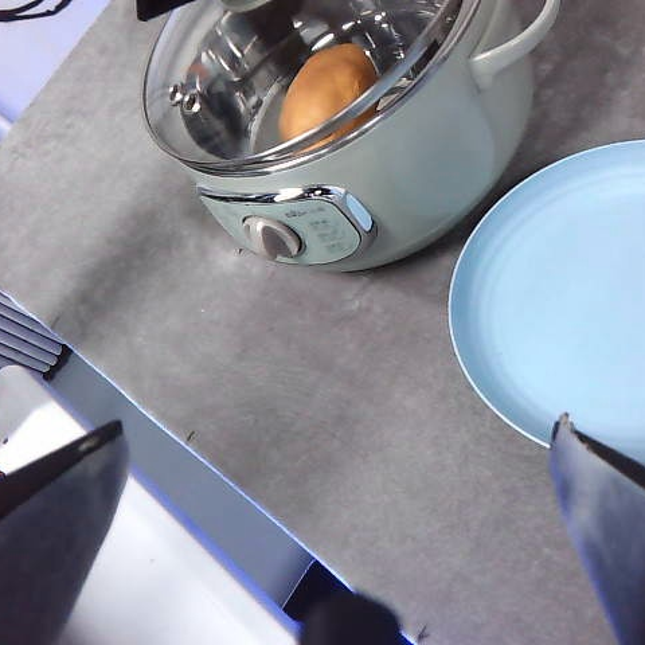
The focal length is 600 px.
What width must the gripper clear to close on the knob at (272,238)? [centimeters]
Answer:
3.9
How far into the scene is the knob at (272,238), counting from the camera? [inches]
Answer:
15.0
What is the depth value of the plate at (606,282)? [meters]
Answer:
0.364
